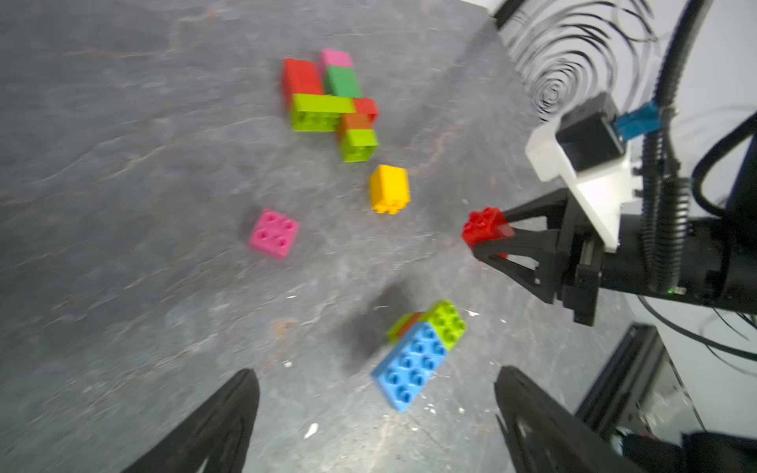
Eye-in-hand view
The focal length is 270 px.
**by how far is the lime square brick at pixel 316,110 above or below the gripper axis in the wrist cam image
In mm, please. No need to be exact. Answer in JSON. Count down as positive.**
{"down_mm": -73}

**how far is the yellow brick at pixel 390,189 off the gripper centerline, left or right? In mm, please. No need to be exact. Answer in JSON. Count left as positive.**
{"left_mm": -16}

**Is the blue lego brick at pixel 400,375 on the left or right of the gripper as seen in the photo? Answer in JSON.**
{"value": "right"}

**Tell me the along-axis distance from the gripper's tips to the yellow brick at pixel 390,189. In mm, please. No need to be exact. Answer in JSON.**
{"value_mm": 221}

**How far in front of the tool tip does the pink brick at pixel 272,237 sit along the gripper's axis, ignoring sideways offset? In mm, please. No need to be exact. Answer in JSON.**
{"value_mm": 144}

